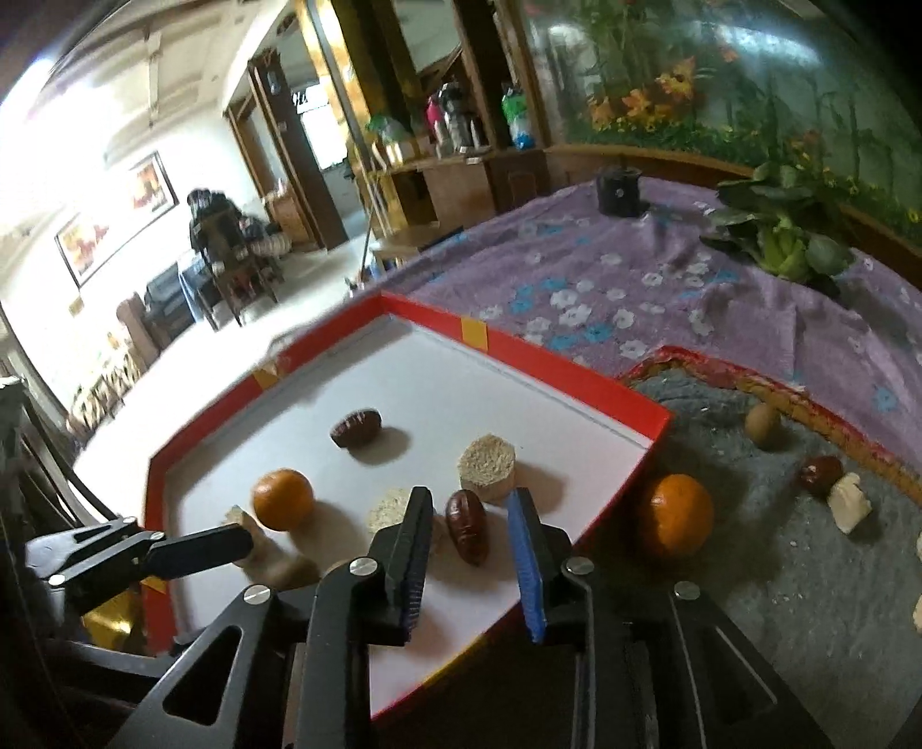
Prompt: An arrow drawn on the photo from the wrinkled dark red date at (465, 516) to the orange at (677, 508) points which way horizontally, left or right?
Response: right

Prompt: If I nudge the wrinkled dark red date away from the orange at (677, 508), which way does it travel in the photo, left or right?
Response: left

